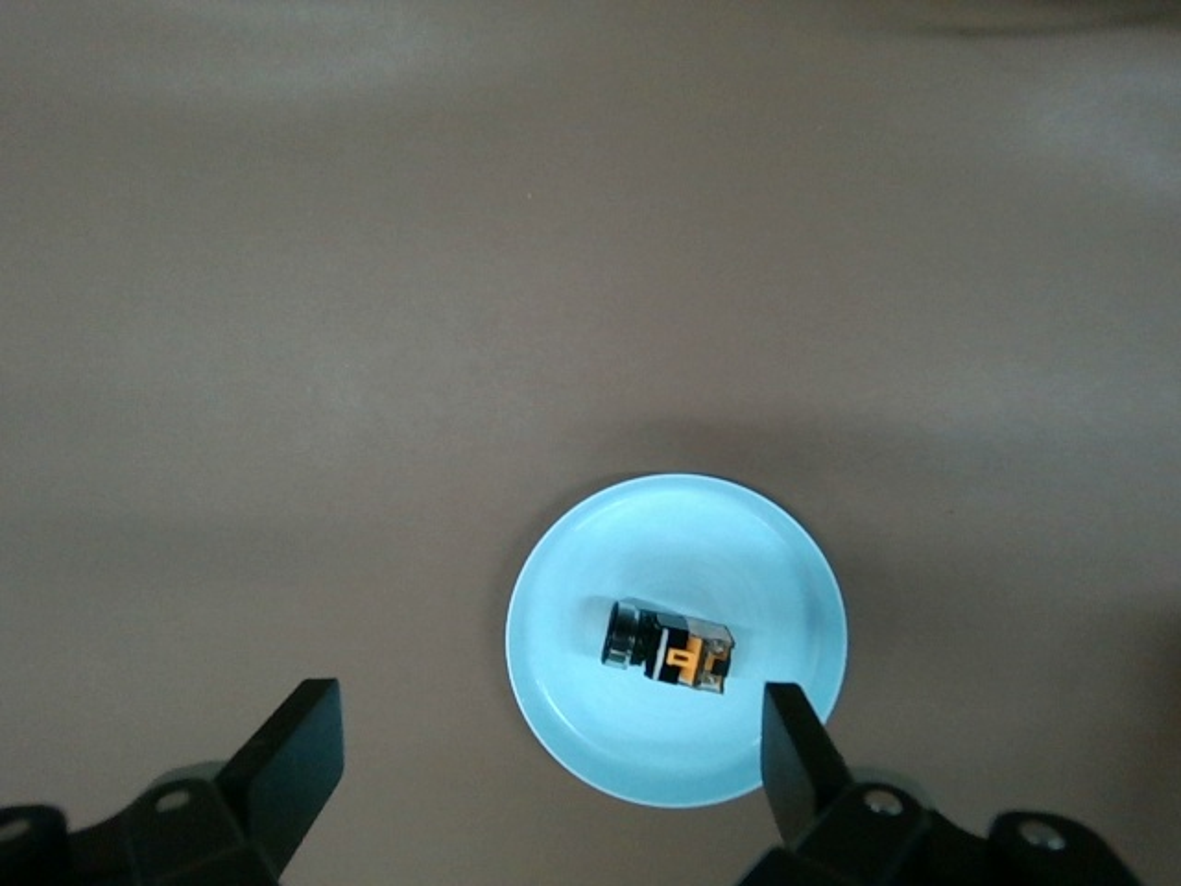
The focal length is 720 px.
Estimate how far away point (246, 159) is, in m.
0.40
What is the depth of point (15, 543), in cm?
41.2
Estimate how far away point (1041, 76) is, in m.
0.39
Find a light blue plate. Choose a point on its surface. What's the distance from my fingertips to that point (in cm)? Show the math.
Where the fingertips would meet: at (551, 721), depth ≈ 16.4 cm
Light blue plate: at (683, 543), depth ≈ 40.0 cm
Forward = object depth - fingertip depth = 40.0 - 16.4 = 23.6 cm
Right of the fingertips ≈ 5.9 cm
Down from the fingertips ≈ -1.1 cm
Straight-line distance = √(forward² + right² + down²) = √(23.6² + 5.9² + (-1.1)²) = 24.4 cm
